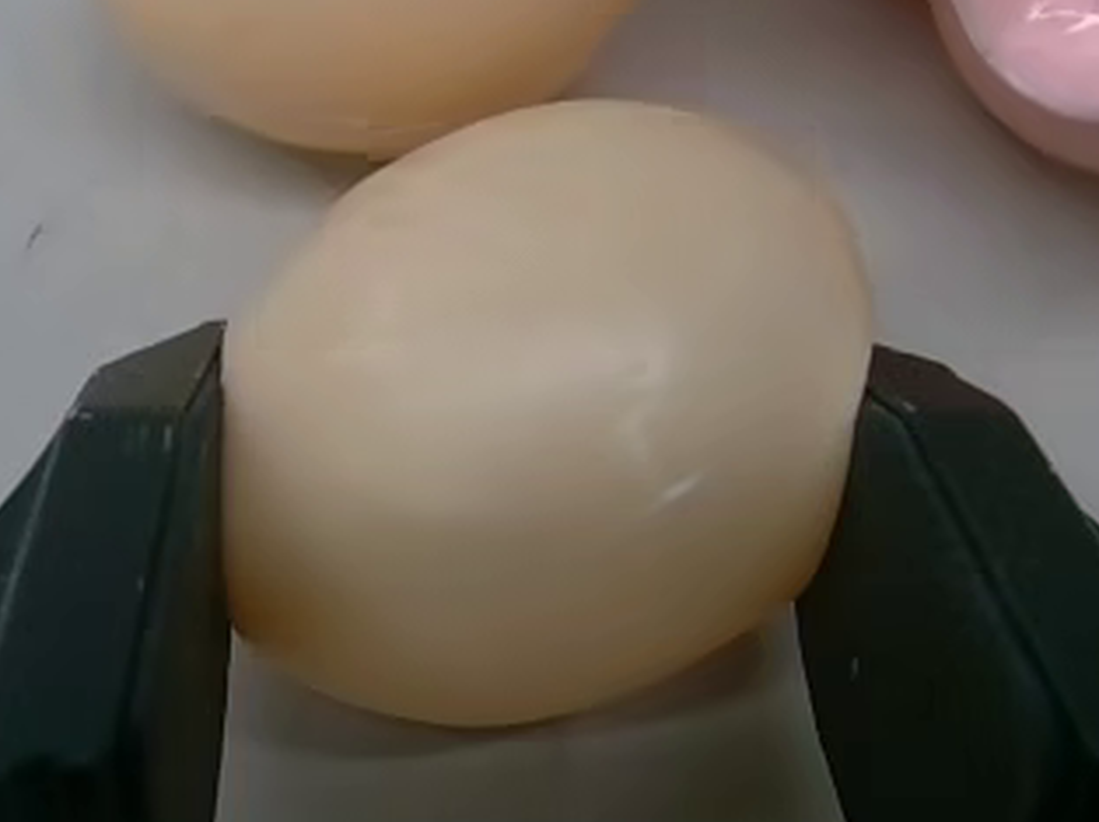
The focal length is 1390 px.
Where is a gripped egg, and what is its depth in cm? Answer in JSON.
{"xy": [544, 411], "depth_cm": 8.0}
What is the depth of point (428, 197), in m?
0.093
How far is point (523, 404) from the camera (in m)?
0.080
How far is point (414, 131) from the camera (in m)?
0.114
